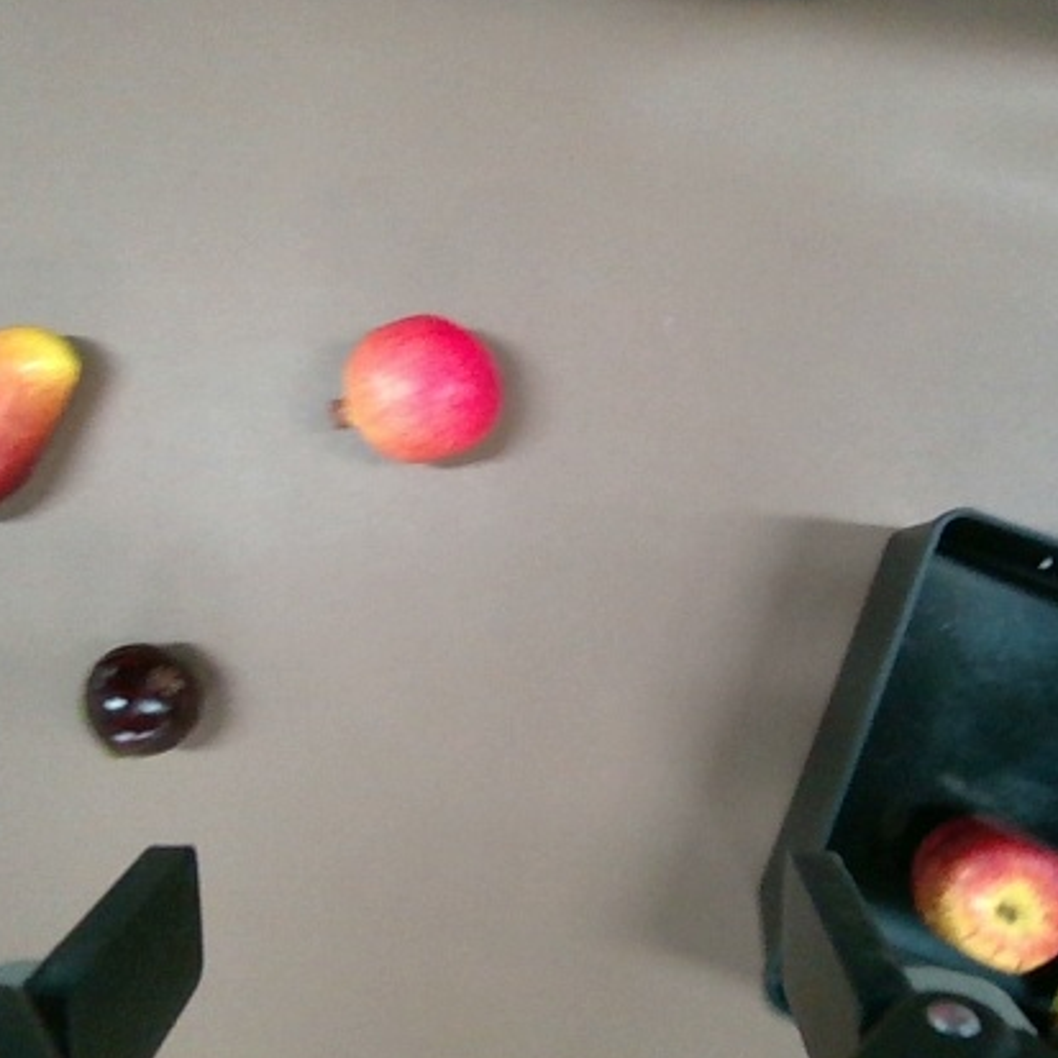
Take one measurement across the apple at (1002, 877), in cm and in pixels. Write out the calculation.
Actual span: about 6.3 cm
Endpoints: (964, 954), (1024, 835)
Span in pixels = sqrt((1024 - 964)^2 + (954 - 835)^2) = 133 px
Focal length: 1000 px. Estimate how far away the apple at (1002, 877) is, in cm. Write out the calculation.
Distance = focal length * actual span / span in pixels = 1000 * 6.3 / 133 = 47.4 cm
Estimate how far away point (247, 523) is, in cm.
55.9
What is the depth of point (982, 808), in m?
0.532
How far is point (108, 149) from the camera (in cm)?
56.3
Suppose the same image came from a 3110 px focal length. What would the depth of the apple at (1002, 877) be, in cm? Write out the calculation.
Distance = focal length * actual span / span in pixels = 3110 * 6.3 / 133 = 147.3 cm
